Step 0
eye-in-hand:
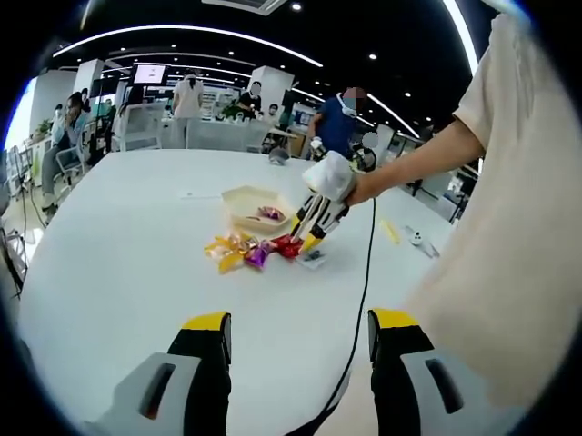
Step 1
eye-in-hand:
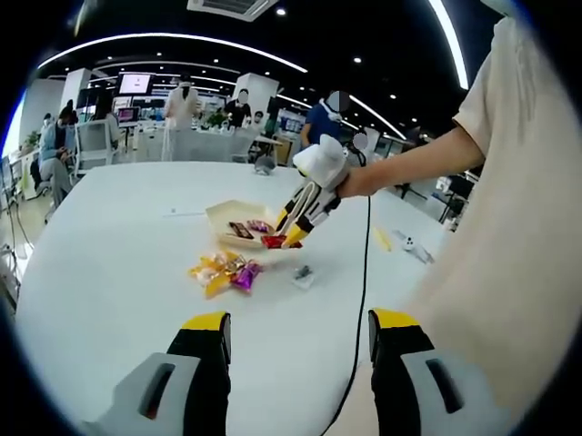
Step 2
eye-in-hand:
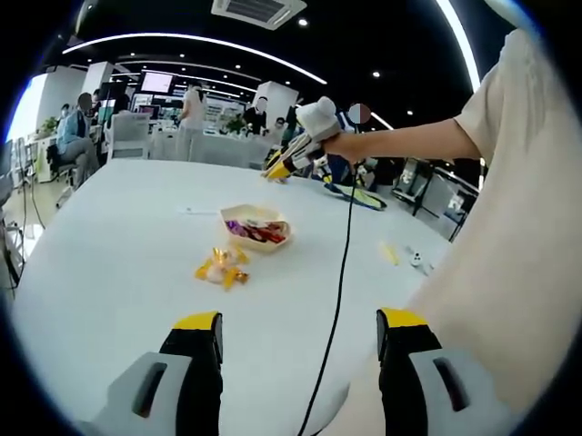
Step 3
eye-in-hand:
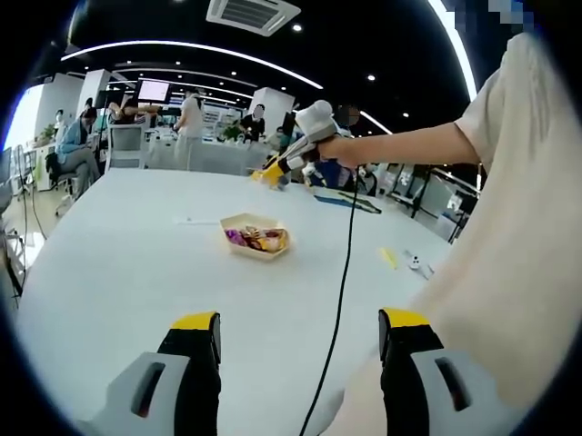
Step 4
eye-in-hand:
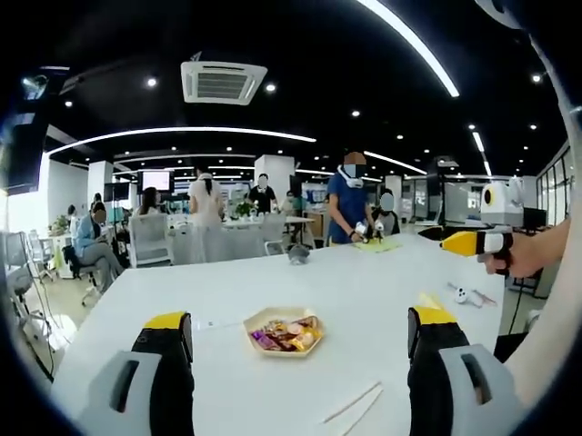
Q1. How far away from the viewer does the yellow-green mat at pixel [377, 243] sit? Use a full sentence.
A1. As far as I can tell, the yellow-green mat at pixel [377, 243] is 142.7 cm from the camera.

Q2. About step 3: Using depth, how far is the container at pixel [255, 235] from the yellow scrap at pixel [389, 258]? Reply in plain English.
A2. Straight-line distance, the container at pixel [255, 235] to the yellow scrap at pixel [389, 258]: 51.8 cm.

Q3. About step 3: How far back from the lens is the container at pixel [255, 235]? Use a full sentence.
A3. The camera sees the container at pixel [255, 235] at a depth of 51.4 cm.

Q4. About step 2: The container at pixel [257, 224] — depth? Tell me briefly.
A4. The depth of the container at pixel [257, 224] is 53.8 cm.

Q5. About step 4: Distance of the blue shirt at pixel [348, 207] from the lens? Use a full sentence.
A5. Seen from the camera, the blue shirt at pixel [348, 207] lies at a depth of 157.4 cm.

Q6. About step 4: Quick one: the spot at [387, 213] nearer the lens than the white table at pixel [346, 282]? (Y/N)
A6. N

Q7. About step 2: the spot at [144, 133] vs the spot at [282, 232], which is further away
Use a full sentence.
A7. Of the spot at [144, 133] and the spot at [282, 232], the one sitting further away is the spot at [144, 133].

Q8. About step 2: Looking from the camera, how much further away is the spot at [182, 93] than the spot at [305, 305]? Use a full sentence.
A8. The spot at [182, 93] is more remote from the camera than the spot at [305, 305] by 419.5 cm.

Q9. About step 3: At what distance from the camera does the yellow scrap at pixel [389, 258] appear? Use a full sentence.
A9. From where the picture was taken, the yellow scrap at pixel [389, 258] is about 68.7 cm away.

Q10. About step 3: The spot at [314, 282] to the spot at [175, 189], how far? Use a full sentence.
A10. distance from the spot at [314, 282] to the spot at [175, 189] is roughly 66.3 cm

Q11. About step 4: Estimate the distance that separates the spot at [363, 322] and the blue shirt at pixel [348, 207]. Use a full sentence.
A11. The segment joining the spot at [363, 322] and the blue shirt at pixel [348, 207] has a length of 120.1 cm.

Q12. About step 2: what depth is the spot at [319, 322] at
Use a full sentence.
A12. In camera coordinates, the spot at [319, 322] has a depth of 32.1 cm.

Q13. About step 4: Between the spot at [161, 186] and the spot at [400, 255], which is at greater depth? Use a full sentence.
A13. Of the spot at [161, 186] and the spot at [400, 255], the more remote from the camera is the spot at [161, 186].

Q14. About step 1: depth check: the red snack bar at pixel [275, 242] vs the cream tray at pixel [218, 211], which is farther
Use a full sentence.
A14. Seen from the camera, of the red snack bar at pixel [275, 242] and the cream tray at pixel [218, 211] the further one is the cream tray.

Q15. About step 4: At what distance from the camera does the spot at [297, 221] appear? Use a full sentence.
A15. In camera coordinates, the spot at [297, 221] has a depth of 324.6 cm.

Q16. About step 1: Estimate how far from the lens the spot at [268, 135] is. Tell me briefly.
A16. The spot at [268, 135] sits 380.0 cm from the camera.

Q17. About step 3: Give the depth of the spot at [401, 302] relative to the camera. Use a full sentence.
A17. Relative to the camera, the spot at [401, 302] sits at a depth of 45.1 cm.

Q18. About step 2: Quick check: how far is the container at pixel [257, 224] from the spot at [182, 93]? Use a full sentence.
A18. The container at pixel [257, 224] and the spot at [182, 93] are 703.0 cm apart.

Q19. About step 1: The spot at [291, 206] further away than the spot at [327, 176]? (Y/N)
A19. Y

